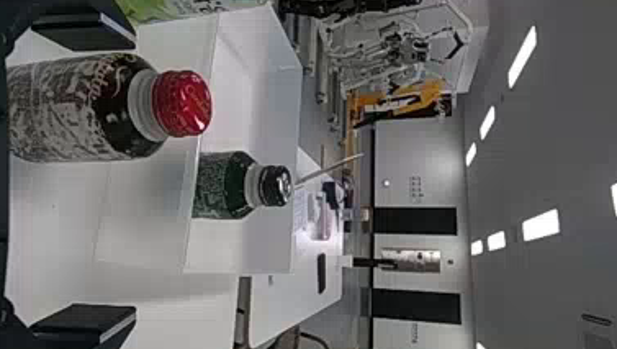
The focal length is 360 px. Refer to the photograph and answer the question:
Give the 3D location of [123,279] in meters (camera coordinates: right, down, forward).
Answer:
(-0.164, 0.093, 0.312)

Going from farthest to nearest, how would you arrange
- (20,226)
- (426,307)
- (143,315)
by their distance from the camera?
(426,307)
(143,315)
(20,226)

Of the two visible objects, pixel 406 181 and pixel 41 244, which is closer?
pixel 41 244

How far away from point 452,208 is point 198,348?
705.1 cm

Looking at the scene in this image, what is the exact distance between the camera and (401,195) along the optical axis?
708.7 cm

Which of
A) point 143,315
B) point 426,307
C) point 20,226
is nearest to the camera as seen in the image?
point 20,226

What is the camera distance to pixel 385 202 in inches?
277.19

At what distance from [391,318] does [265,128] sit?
7.114 m

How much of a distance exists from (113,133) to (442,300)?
25.221 ft

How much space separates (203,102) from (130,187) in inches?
5.68

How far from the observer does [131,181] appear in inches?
11.22

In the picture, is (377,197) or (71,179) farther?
(377,197)

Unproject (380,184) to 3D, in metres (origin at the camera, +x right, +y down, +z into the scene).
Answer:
(1.444, 0.198, 7.161)

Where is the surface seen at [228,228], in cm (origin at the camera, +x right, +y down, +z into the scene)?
(-10.9, 7.3, 48.1)

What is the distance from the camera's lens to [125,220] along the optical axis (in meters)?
0.280

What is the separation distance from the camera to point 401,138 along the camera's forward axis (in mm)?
7264

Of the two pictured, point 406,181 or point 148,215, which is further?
point 406,181

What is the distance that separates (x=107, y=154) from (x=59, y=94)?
35 millimetres

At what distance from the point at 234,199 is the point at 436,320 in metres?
7.580

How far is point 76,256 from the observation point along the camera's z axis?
10.52 inches

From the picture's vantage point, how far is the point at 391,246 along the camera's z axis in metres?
6.965

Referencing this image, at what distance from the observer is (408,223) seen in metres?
6.903

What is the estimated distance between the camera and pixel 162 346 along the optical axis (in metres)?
0.363
